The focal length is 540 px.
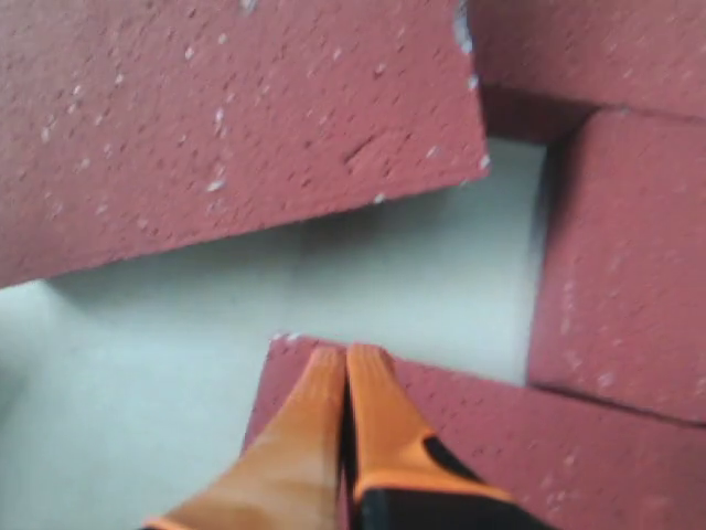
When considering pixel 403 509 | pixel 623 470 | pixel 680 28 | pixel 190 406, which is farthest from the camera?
pixel 190 406

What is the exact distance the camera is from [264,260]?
28.5 cm

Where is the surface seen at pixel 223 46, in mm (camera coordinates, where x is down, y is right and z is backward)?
(-72, -48, -203)

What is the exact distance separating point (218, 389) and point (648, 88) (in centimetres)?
24.0

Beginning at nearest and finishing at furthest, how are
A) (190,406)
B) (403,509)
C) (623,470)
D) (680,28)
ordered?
(403,509), (623,470), (680,28), (190,406)

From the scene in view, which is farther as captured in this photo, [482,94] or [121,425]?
[121,425]

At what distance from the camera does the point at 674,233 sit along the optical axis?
0.726 feet

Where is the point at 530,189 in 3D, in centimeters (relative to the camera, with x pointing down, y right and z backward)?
(-2.7, 9.2, -28.1)

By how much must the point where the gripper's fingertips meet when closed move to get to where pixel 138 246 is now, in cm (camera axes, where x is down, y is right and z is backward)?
(-3.0, -8.5, -9.9)

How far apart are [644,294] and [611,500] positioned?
0.079 m

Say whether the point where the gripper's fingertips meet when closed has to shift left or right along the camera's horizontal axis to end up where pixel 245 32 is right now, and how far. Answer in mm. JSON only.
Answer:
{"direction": "left", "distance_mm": 39}

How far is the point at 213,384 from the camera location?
10.76 inches

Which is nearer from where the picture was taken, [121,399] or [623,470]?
[623,470]

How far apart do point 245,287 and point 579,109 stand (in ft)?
0.592

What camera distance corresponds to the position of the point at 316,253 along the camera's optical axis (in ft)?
0.930

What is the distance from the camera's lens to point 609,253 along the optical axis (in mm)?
222

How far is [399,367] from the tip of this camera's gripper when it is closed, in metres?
0.103

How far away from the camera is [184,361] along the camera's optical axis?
0.909 feet

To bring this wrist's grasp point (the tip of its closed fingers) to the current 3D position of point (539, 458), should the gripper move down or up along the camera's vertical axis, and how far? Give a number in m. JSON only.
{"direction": "down", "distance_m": 0.050}

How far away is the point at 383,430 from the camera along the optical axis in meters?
0.083

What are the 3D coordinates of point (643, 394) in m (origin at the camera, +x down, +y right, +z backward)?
(0.059, 0.112, -0.210)

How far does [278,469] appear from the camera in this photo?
0.071 m

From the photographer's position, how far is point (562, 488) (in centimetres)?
20.5

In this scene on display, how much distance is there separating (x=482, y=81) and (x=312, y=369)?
17.9cm

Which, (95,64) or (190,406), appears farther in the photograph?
(190,406)

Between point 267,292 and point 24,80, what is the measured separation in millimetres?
139
